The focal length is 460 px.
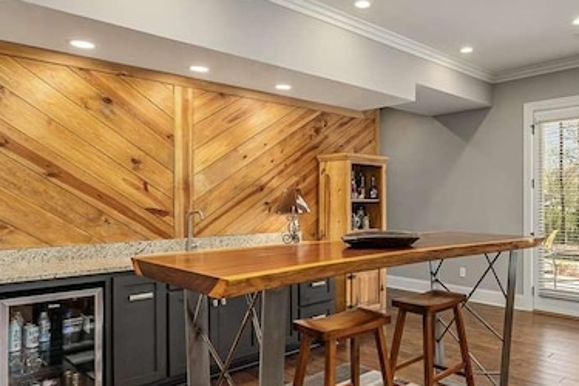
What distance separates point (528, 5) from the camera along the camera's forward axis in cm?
347

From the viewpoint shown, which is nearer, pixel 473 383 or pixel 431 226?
pixel 473 383

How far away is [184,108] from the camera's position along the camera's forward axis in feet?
13.8

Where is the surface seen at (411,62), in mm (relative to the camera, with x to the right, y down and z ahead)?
(1249, -1324, 4535)

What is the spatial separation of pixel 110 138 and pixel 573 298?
4890 mm

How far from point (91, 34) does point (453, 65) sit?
362 centimetres

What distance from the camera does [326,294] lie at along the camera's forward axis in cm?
420

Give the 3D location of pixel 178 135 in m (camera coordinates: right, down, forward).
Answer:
(-0.92, -0.50, 4.15)

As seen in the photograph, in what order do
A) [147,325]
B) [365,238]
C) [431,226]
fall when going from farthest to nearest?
[431,226] > [147,325] > [365,238]

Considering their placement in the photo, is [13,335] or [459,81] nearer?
[13,335]

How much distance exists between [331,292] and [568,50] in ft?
11.5

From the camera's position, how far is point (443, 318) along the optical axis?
4.78 metres

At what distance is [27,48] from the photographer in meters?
3.47

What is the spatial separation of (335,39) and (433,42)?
116cm

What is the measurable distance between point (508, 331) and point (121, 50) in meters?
3.20

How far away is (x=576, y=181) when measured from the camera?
4.70m

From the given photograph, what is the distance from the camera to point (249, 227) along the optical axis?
462cm

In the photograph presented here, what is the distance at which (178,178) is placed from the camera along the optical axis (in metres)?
4.16

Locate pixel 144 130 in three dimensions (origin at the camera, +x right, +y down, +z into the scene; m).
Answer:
(-1.15, -0.51, 3.99)

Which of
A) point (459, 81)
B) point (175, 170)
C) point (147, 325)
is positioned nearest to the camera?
point (147, 325)

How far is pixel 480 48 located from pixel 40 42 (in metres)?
3.81

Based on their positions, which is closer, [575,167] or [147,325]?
[147,325]

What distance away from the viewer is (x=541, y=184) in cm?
501
